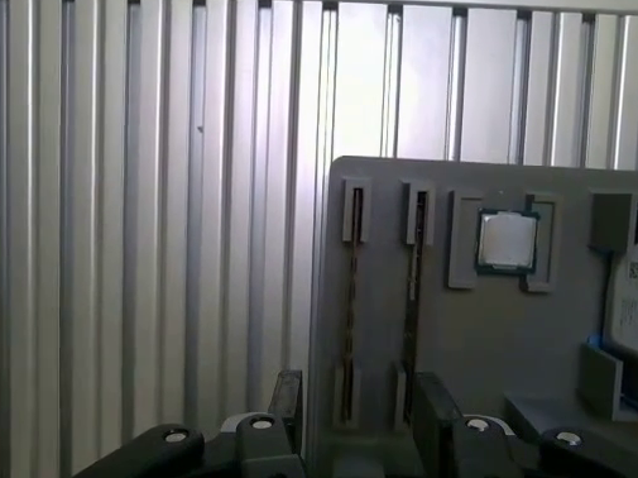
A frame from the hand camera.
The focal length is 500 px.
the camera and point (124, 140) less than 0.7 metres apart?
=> yes
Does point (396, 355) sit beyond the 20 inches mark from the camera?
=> no
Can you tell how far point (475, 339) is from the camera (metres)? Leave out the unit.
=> 0.301
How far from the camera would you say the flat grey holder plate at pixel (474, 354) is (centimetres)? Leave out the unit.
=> 30.2
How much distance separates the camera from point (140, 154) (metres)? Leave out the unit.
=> 0.305
